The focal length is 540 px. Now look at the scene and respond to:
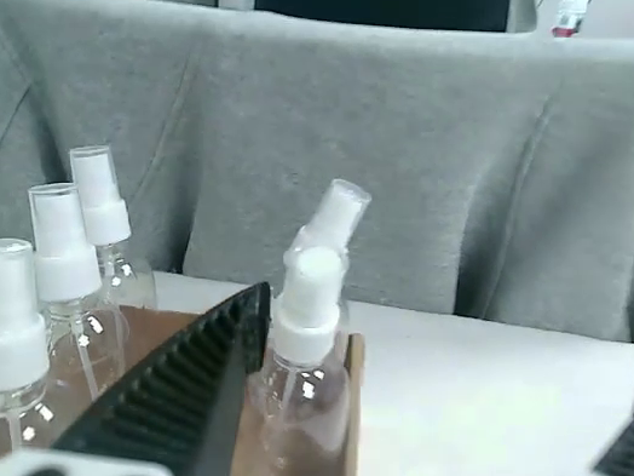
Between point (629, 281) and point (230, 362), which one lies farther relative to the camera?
point (629, 281)

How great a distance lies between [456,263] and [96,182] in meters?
0.23

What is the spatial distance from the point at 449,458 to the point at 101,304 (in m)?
0.19

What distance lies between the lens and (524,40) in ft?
0.96

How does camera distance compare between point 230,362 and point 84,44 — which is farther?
point 84,44

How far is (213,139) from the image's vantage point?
0.36 m

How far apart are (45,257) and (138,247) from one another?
231 mm

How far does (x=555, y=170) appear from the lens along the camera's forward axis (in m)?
0.33

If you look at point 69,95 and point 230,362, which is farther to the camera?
point 69,95

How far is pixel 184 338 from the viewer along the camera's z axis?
0.363ft

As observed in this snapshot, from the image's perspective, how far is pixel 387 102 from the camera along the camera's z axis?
1.027 feet

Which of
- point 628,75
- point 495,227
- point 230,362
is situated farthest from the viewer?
point 495,227

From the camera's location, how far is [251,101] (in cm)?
33.6

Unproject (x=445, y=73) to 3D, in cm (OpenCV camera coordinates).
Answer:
(7.1, -9.0, 29.9)

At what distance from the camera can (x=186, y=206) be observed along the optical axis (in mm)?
406

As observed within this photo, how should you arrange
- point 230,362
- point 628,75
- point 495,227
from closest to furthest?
point 230,362
point 628,75
point 495,227

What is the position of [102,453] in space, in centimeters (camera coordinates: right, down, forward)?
(-3.1, 3.1, 8.0)

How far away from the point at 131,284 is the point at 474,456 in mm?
195

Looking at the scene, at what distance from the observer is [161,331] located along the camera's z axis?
0.936 feet

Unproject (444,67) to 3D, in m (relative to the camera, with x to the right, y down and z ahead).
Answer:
(0.069, -0.093, 0.297)

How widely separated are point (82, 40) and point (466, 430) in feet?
1.09

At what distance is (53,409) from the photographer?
7.21 inches

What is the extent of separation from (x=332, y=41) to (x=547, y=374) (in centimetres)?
23.9
